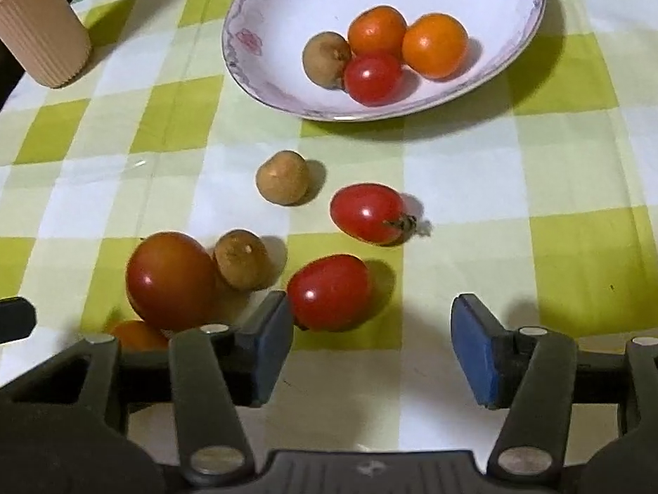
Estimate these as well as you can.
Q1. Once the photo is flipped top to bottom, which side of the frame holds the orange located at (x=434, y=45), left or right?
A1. right

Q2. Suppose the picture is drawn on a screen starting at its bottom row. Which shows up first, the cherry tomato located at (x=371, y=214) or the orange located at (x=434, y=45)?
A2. the cherry tomato

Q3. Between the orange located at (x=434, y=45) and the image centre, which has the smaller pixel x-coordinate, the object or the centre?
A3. the centre

